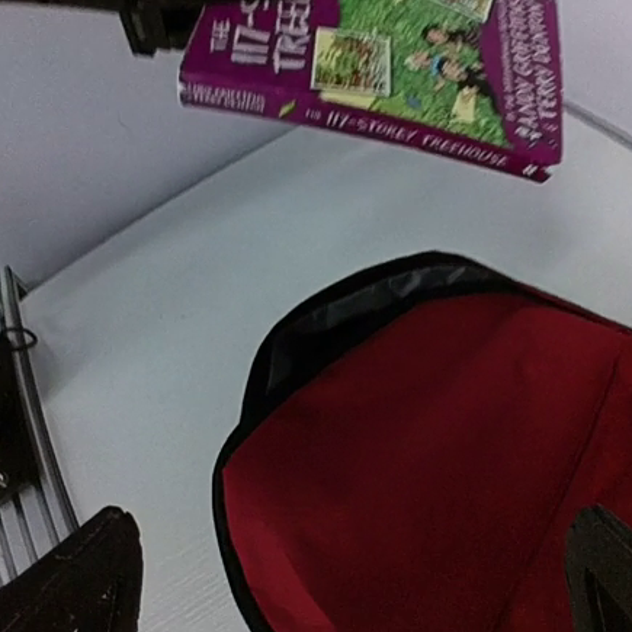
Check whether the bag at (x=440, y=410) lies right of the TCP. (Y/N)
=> Y
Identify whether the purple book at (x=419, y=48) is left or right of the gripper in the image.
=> Right
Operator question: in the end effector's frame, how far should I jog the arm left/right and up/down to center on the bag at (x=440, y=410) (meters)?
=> 0.043m to the right, 0.096m down
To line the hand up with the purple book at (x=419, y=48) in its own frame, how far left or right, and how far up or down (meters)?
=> 0.028m to the right, 0.093m up
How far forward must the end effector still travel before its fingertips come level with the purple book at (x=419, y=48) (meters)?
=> Roughly 0.203m
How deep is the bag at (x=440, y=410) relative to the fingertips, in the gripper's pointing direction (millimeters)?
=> Roughly 154mm
